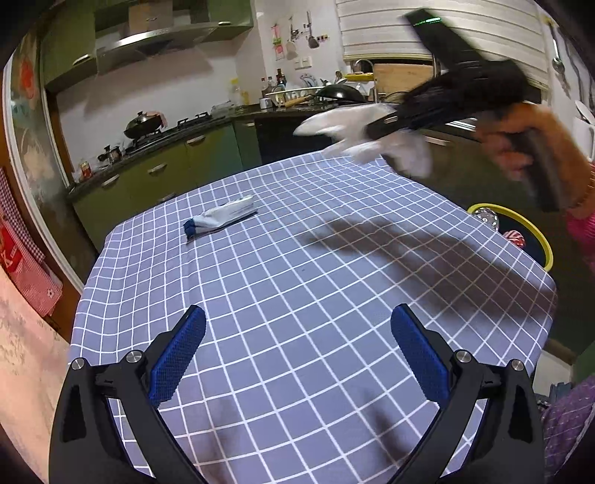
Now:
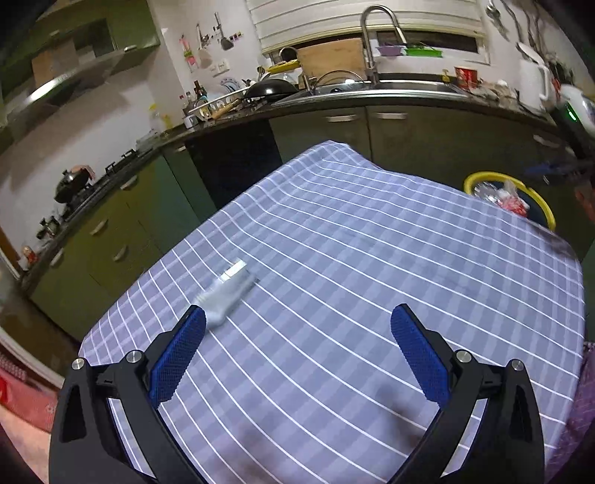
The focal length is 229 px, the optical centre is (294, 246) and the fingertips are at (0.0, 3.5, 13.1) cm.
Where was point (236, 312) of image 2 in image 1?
[233, 228]
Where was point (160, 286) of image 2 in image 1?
[178, 208]
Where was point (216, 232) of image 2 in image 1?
[244, 180]
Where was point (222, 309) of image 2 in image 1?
[223, 222]
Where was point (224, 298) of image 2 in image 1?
[227, 214]
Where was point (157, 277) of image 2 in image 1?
[179, 201]
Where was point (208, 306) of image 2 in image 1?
[212, 216]
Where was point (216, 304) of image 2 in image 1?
[219, 216]
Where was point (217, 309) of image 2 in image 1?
[219, 220]
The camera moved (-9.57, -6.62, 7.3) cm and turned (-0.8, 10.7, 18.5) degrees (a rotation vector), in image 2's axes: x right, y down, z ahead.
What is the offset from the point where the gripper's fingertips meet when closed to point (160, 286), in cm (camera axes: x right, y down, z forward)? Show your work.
In image 1: (178, 208)
Lens distortion: too large to triangulate
Depth ≈ 29.0 cm
Right of the camera ≈ -19.7 cm
Down from the camera ≈ 6.0 cm
From the fingertips = (right, down, depth) - fingertips = (-19.7, 6.0, 29.0) - (0.0, 3.5, 13.1) = (-19.7, 2.5, 15.9) cm
Between the fingers? no
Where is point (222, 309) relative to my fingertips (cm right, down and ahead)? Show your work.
In image 1: (223, 222)
Lens distortion: too large to triangulate
Depth ≈ 24.3 cm
Right of the camera ≈ -8.2 cm
Down from the camera ≈ 7.2 cm
From the fingertips = (right, down, depth) - fingertips = (-8.2, 7.2, 24.3) - (0.0, 3.5, 13.1) = (-8.2, 3.7, 11.2) cm
Between the fingers? no
